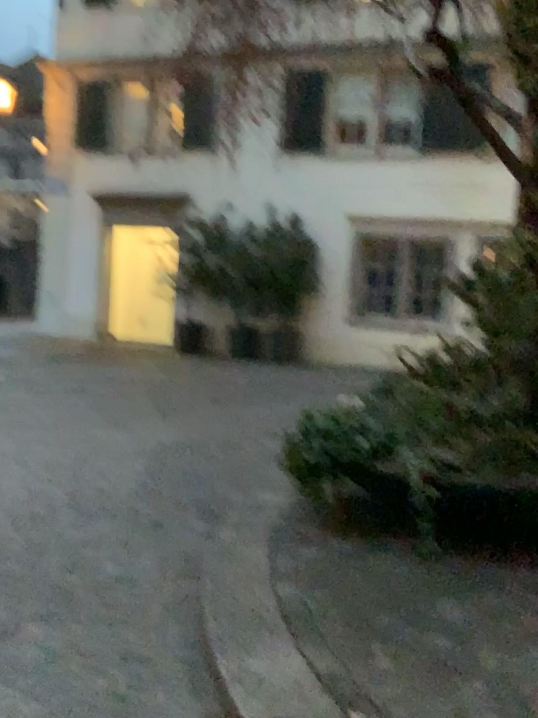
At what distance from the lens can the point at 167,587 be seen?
4.07m

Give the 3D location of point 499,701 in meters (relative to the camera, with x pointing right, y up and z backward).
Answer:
(0.67, -1.00, -2.83)

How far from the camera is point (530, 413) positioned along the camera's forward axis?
4899 millimetres

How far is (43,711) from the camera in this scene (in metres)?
2.87

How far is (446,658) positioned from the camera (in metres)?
3.13

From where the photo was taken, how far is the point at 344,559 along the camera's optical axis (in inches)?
171

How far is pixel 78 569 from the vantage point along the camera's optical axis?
419cm

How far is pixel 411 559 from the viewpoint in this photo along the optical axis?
14.5ft

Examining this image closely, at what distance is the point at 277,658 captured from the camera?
3088 mm

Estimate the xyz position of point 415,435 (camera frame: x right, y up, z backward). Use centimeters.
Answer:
(74, -39, -481)

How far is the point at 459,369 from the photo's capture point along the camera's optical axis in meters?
5.02

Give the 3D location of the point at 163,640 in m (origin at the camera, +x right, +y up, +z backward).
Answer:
(-0.39, -1.04, -3.52)
